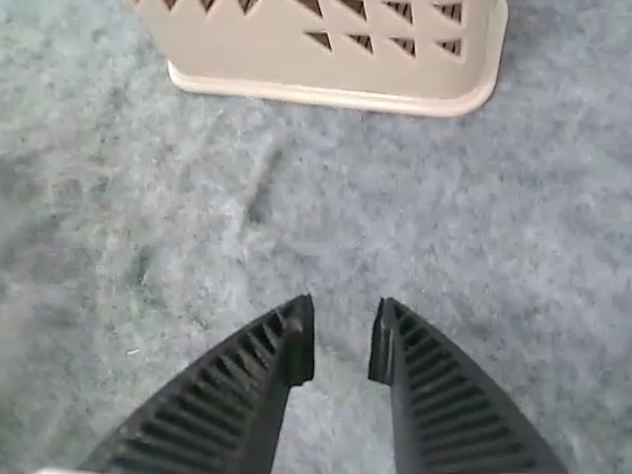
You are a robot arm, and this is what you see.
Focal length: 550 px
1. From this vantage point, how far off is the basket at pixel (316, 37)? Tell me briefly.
The basket at pixel (316, 37) sits 19.9 centimetres from the camera.
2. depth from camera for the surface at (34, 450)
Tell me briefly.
The camera is separated from the surface at (34, 450) by 18.9 centimetres.
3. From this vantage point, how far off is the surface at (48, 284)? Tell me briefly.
Measured from the camera, the surface at (48, 284) is 21.6 centimetres away.
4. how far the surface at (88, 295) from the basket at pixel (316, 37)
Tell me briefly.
The Euclidean distance from the surface at (88, 295) to the basket at pixel (316, 37) measures 12.5 centimetres.
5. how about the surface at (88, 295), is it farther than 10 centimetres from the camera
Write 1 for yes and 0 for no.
1
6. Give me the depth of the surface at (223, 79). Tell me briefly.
The surface at (223, 79) lies at roughly 24.0 centimetres from the camera.
